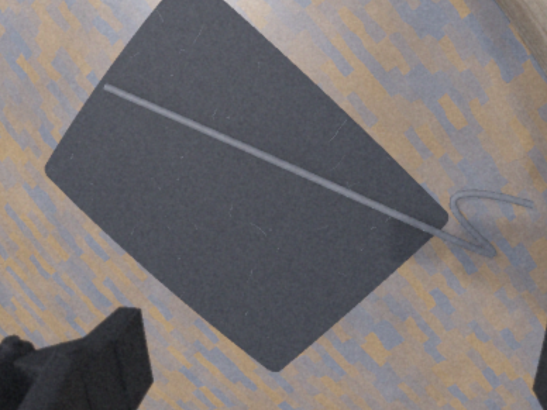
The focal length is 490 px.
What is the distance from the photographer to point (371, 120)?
1.202ft

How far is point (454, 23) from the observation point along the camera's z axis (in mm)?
333

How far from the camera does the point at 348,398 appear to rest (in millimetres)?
448

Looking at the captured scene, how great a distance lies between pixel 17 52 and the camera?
394mm

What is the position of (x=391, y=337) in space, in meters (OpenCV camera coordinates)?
(0.104, 0.119, 0.420)

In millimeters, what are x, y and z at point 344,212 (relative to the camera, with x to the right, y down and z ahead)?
(57, 6, 391)

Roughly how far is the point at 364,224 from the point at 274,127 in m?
0.11

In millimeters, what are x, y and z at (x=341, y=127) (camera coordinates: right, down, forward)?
(52, -59, 371)

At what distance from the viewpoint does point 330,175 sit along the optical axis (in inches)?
15.12

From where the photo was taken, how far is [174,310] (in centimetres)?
44.6

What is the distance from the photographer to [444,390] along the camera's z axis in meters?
0.43

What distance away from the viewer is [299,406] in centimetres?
45.9

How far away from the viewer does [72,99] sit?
399 mm
